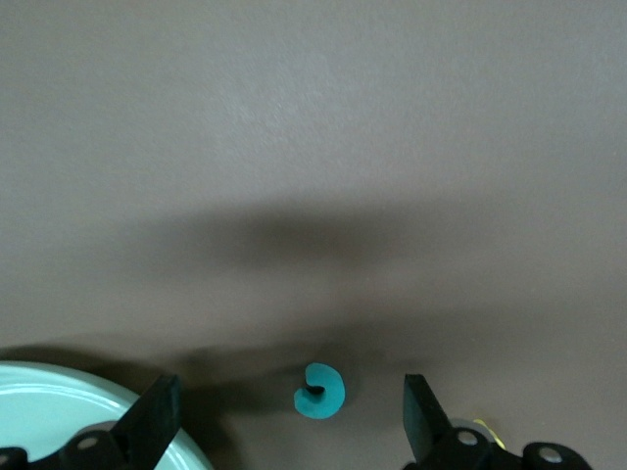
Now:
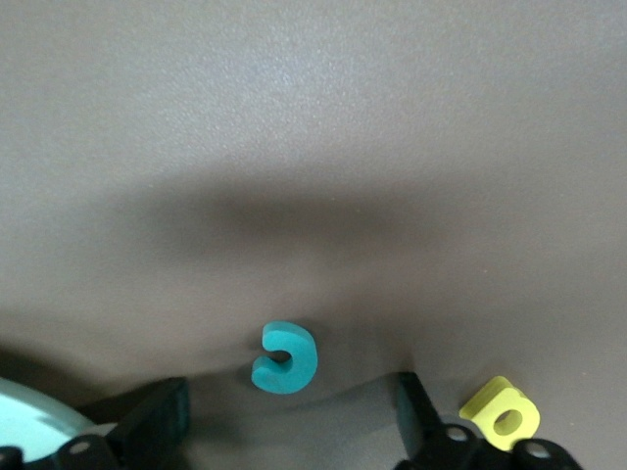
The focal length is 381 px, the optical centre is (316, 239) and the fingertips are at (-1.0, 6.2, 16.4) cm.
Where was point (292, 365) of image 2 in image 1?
[325, 396]
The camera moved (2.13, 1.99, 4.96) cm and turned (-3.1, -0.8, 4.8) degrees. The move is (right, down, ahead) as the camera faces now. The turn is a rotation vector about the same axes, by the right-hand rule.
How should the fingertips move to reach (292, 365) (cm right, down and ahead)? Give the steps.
Match in image 1: (325, 396)
Lens distortion: small
Without the rotation = (325, 396) rotated by (3.1, 0.8, -4.8) degrees = (342, 371)
Shift in x = 342 − 292 = 50 px
Pixels from centre = 342 − 316 = 26 px
Depth = (focal length × move right − pixels from centre × move ahead) ÷ shift = (381 × 2.13 − 26 × 4.96) ÷ 50 = (811.53 − 128.96) ÷ 50 = 682.57 ÷ 50 = 13.7 cm
Right of the camera = (x − centre x) × depth ÷ focal length = (292 − 316) × 13.7 ÷ 381 = -0.9 cm
Down from the camera = (y − centre y) × depth ÷ focal length = (365 − 239) × 13.7 ÷ 381 = 4.5 cm
From the fingertips = (right, down, depth) − fingertips = (-0.9, 4.5, 13.7) − (-1.0, 6.2, 16.4) = (0.1, -1.7, -2.7) cm
Between the fingers? no
